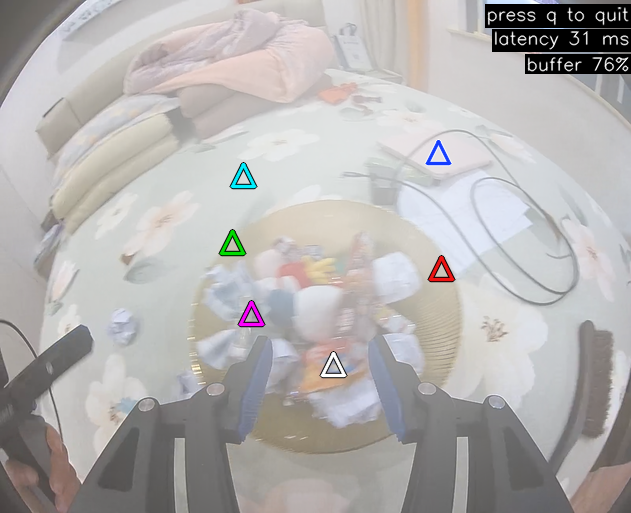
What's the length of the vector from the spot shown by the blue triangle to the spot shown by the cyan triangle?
roughly 424mm

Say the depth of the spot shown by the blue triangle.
roughly 420mm

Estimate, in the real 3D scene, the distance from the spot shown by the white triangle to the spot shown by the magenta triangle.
roughly 92mm

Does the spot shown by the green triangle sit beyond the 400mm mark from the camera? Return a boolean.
false

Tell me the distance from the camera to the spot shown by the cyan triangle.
roughly 480mm

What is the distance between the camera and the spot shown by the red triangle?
roughly 223mm

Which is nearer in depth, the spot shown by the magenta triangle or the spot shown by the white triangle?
the spot shown by the white triangle

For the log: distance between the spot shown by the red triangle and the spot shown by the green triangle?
roughly 232mm

